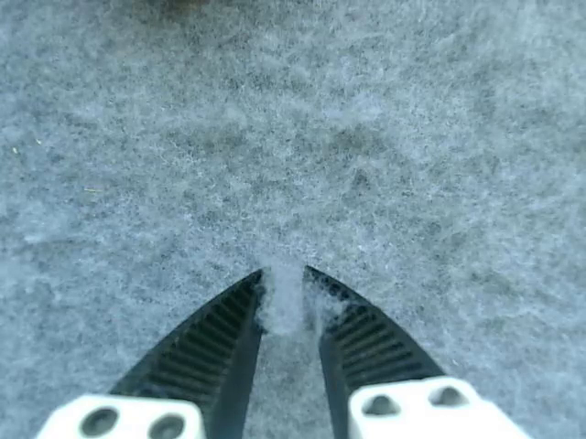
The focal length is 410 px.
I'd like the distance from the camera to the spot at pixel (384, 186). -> Around 13.6 centimeters
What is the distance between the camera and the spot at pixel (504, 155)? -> Around 13.5 centimeters
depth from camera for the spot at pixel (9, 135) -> Around 14.3 centimeters
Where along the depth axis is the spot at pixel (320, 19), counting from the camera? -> Around 14.1 centimeters
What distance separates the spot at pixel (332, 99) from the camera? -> Around 13.9 centimeters
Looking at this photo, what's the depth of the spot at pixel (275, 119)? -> Around 13.9 centimeters
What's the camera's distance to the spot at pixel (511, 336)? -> Around 13.1 centimeters
